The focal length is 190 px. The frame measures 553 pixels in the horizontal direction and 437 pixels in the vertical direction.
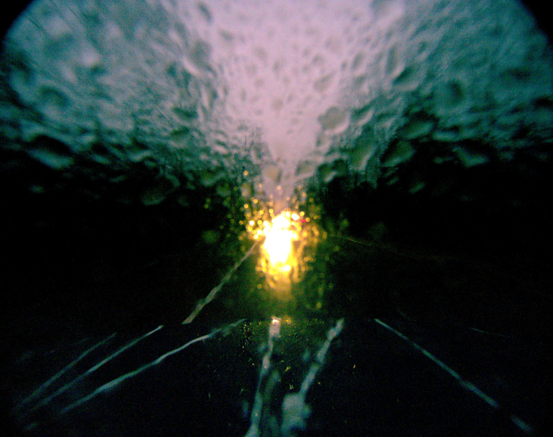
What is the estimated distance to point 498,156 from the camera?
1142 centimetres

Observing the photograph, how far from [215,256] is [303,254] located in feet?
14.3

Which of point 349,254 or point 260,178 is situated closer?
point 349,254

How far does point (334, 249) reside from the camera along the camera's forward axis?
10398 mm

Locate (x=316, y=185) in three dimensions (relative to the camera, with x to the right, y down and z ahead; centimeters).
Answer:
(1353, -1217, 6663)

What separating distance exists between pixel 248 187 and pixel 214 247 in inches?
925

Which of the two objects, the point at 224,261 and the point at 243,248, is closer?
the point at 224,261

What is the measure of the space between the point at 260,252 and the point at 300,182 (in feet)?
155

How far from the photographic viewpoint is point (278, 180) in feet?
136

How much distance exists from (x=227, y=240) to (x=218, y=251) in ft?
20.1

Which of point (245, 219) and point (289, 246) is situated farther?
point (245, 219)

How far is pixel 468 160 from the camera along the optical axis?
39.1 ft

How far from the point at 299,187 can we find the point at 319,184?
14581mm

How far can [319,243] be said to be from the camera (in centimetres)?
1246

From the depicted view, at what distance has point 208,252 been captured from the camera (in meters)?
10.7

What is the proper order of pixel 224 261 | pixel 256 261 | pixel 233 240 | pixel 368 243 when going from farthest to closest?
pixel 233 240
pixel 368 243
pixel 224 261
pixel 256 261

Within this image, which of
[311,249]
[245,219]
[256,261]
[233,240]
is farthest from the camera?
[245,219]

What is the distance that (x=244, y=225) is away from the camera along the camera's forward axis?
2007 inches

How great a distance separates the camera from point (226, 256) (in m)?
9.28

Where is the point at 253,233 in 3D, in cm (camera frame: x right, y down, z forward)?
(-300, 159, 2381)

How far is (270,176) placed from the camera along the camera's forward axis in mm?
42737

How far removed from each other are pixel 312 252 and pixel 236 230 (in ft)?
113

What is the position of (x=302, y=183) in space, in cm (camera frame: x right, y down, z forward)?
(693, -1044, 5431)
